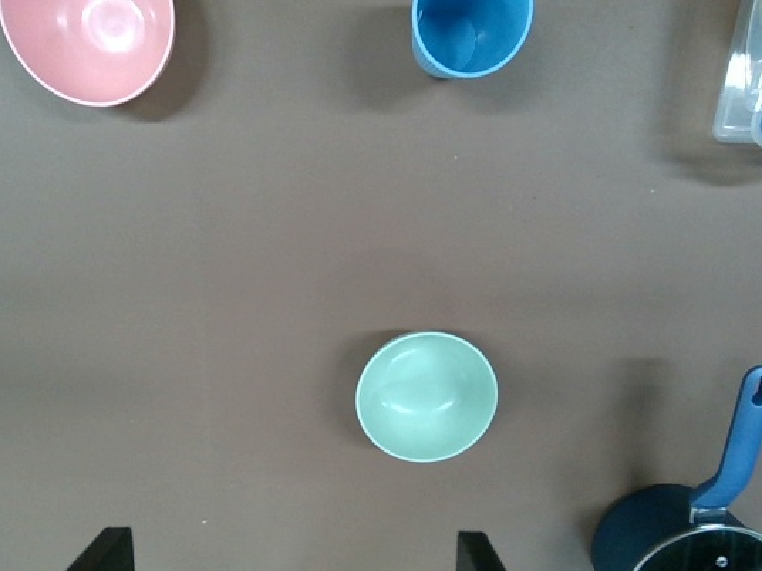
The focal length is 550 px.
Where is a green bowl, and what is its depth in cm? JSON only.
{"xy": [425, 397], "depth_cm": 56.8}
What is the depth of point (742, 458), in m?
0.494
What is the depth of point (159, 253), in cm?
53.3
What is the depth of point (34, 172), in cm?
51.0
